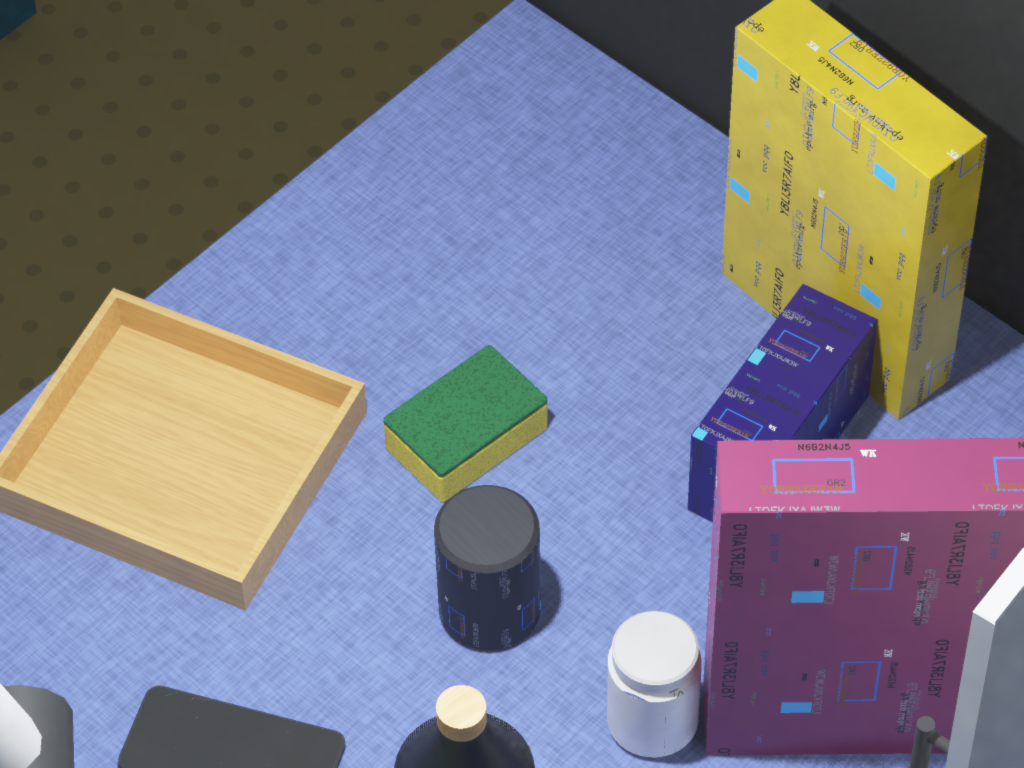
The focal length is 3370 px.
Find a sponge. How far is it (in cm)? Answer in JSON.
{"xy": [465, 423], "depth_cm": 248.6}
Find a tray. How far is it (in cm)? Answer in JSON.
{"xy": [178, 447], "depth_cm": 252.1}
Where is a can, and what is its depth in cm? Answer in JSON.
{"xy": [488, 567], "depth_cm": 232.8}
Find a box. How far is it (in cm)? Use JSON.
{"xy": [850, 191], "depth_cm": 239.3}
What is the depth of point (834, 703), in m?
2.304
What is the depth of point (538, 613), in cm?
241.9
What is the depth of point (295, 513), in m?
2.466
